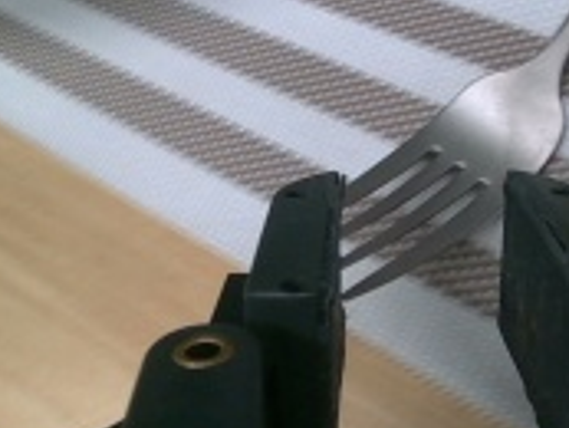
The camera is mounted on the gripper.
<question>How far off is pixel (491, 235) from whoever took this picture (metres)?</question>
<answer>Approximately 0.130 m.</answer>
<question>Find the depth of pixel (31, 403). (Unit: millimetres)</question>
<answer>154 mm, roughly.</answer>
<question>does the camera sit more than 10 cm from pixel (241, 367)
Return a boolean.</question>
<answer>false</answer>
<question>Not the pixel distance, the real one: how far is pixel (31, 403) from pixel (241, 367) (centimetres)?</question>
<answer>Roughly 10.2 cm in a straight line.</answer>
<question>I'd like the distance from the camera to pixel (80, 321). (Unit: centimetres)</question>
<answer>It's roughly 15.7 cm from the lens.</answer>
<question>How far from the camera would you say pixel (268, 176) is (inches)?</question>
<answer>The camera is 6.0 in from pixel (268, 176).</answer>
